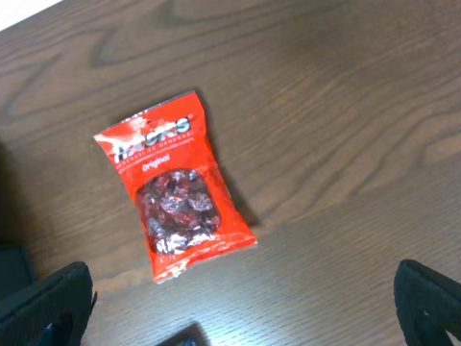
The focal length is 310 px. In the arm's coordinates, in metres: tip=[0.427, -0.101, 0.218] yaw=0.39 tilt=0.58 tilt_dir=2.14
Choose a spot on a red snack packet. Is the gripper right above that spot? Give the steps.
Red snack packet: at (157, 148)
Spot straight below the gripper: (264, 237)
Offset right in the picture: about -0.108 m
Offset up in the picture: about 0.088 m
Picture right, in the arm's axes = (cos(yaw), sin(yaw)) = (cos(0.39), sin(0.39)) = (0.925, 0.380)
Picture up, in the arm's axes = (-sin(yaw), cos(yaw)) = (-0.380, 0.925)
Move = offset right * picture right + offset up * picture up = -0.108 * (0.925, 0.380) + 0.088 * (-0.380, 0.925) = (-0.133, 0.040) m
Goal = tip + move = (0.427, -0.101) + (-0.133, 0.040) = (0.294, -0.061) m
Length of the move = sqrt((-0.133)^2 + 0.040^2) = 0.139 m
Lined up (within 0.02 m)? 0.139 >= 0.02, so no
